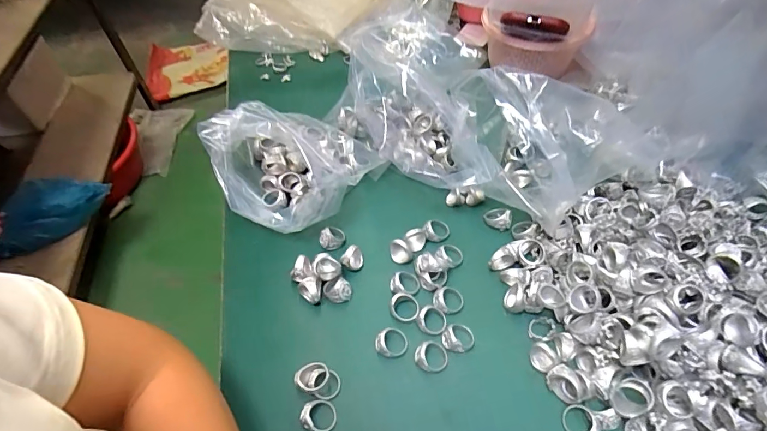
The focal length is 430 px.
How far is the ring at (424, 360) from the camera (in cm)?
37.3
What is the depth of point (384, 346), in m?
0.377
